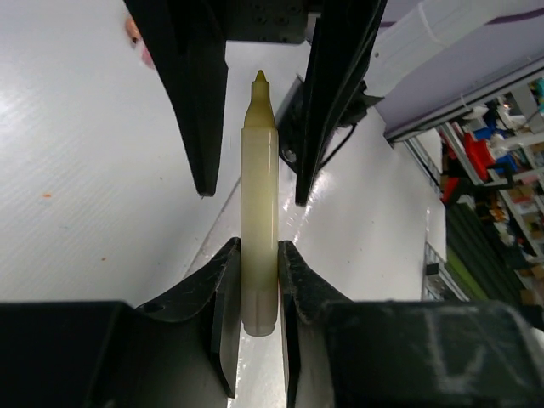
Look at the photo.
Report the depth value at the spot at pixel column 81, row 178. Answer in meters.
0.29 meters

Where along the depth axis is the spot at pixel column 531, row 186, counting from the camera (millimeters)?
3376 millimeters

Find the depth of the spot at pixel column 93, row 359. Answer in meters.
0.03 meters

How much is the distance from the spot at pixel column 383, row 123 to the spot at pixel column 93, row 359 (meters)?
0.88 meters

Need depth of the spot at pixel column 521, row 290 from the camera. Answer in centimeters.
401 centimeters

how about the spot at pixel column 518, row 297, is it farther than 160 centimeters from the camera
Yes

